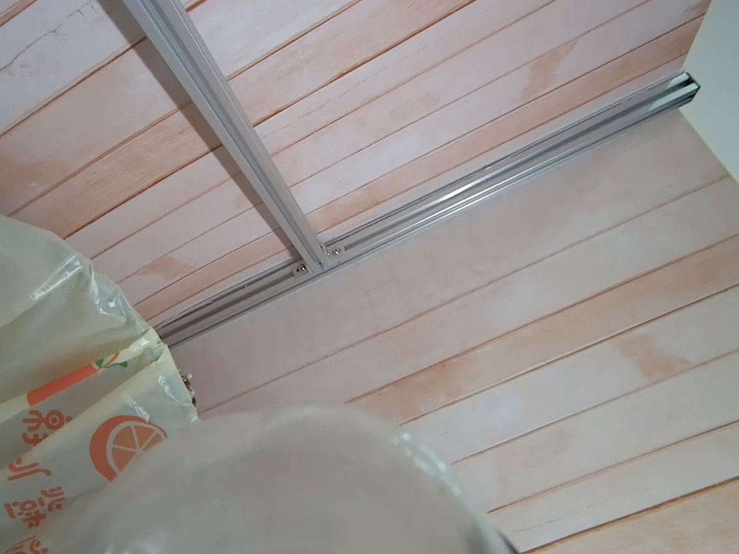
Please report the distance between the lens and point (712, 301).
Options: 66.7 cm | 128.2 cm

66.7 cm

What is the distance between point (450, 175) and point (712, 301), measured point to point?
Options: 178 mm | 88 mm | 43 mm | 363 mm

363 mm

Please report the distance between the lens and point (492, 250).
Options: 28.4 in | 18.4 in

28.4 in

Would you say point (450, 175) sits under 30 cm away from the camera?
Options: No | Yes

No

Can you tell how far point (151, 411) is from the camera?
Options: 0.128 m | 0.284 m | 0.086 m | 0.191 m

0.284 m

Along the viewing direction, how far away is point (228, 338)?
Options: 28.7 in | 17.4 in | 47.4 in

28.7 in

